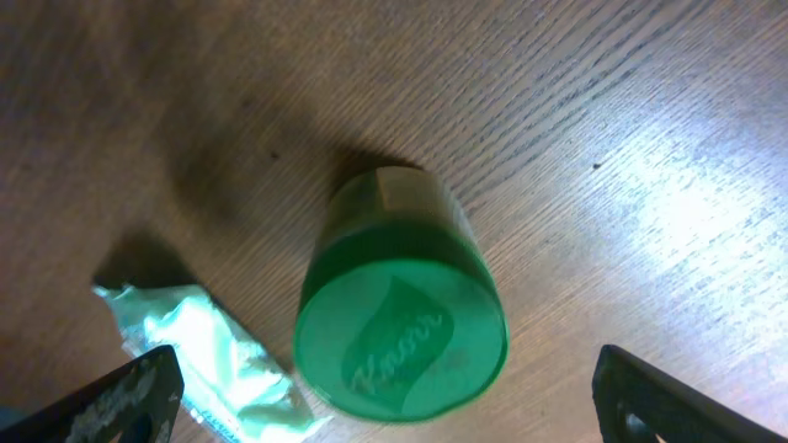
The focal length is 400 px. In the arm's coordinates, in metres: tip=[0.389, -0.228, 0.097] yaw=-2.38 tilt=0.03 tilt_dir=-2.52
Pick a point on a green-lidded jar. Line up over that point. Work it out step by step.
Green-lidded jar: pixel (400, 345)
Where the gripper would land: (388, 308)
Offset right in the image ≈ 0.004 m
Offset up in the image ≈ -0.015 m
Image right, in the arm's axes = (cos(yaw), sin(yaw)) = (cos(-2.38), sin(-2.38)) = (-0.724, -0.690)
Image up, in the arm's axes = (-sin(yaw), cos(yaw)) = (0.690, -0.724)
Move = offset right × image right + offset up × image up = 0.004 × (-0.724, -0.690) + (-0.015) × (0.690, -0.724) = (-0.013, 0.008) m
Target = tip + move = (0.389, -0.228) + (-0.013, 0.008) = (0.376, -0.220) m
Distance to move = √((-0.013)² + 0.008²) = 0.015 m
Lined up already (within 0.02 m)? 0.015 < 0.02, so yes
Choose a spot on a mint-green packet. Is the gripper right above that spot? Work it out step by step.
Mint-green packet: pixel (241, 400)
Where the gripper would land: (388, 308)
Offset right in the image ≈ -0.071 m
Offset up in the image ≈ -0.091 m
Image right, in the arm's axes = (cos(yaw), sin(yaw)) = (cos(-2.38), sin(-2.38)) = (-0.724, -0.690)
Image up, in the arm's axes = (-sin(yaw), cos(yaw)) = (0.690, -0.724)
Move = offset right × image right + offset up × image up = -0.071 × (-0.724, -0.690) + (-0.091) × (0.690, -0.724) = (-0.011, 0.115) m
Target = tip + move = (0.389, -0.228) + (-0.011, 0.115) = (0.378, -0.113) m
Distance to move = √((-0.011)² + 0.115²) = 0.116 m
Lined up (within 0.02 m)? 0.116 ≥ 0.02, so no
